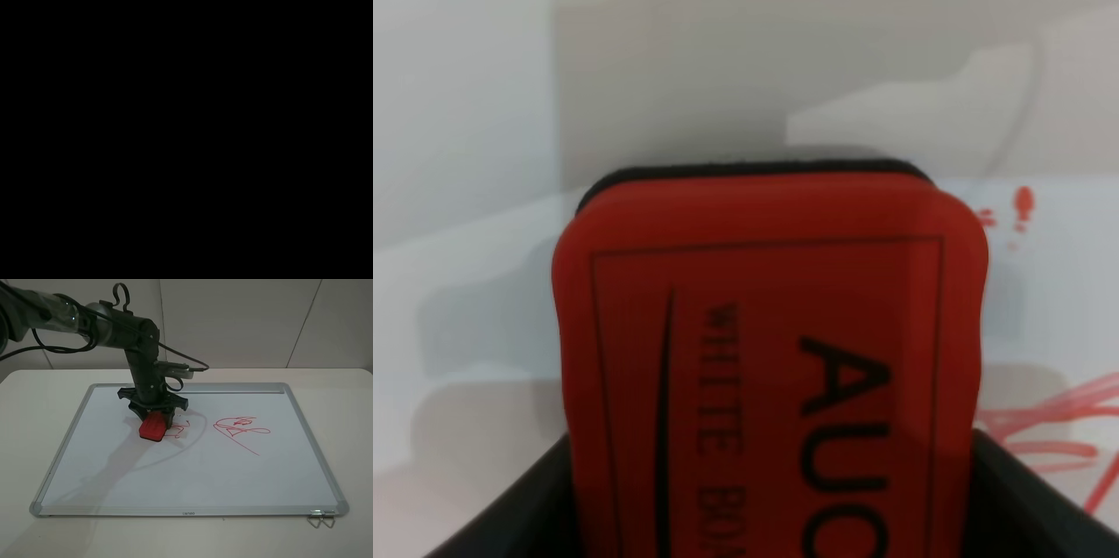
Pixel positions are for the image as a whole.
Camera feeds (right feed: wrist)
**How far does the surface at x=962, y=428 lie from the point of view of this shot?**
8.9 centimeters

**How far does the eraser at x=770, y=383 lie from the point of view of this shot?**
8.6 centimeters

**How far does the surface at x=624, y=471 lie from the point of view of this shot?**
8.9 centimeters

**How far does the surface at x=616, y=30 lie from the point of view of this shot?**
9.7 centimeters

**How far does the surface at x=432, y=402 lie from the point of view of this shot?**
11.5 centimeters

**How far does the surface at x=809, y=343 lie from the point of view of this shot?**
8.5 centimeters

